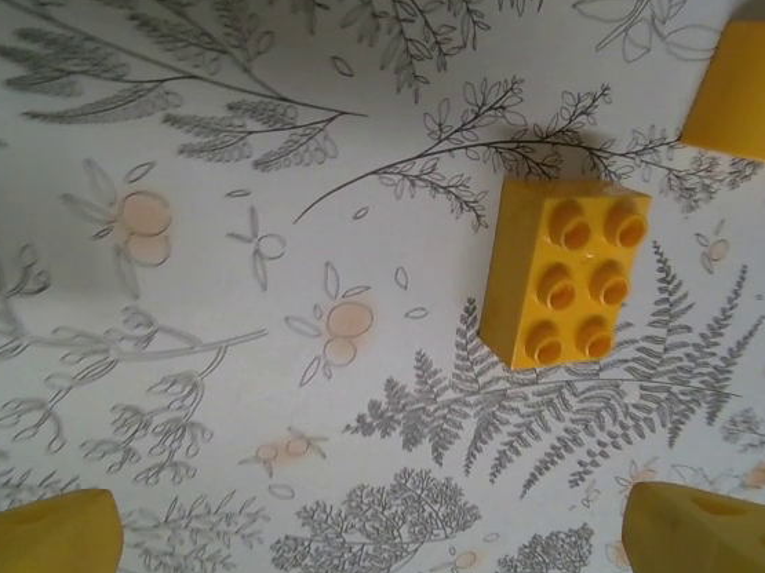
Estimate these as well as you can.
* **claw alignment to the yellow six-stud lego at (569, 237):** 4.9 cm to the right, 3.1 cm up
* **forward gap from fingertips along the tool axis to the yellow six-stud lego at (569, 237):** 5.7 cm
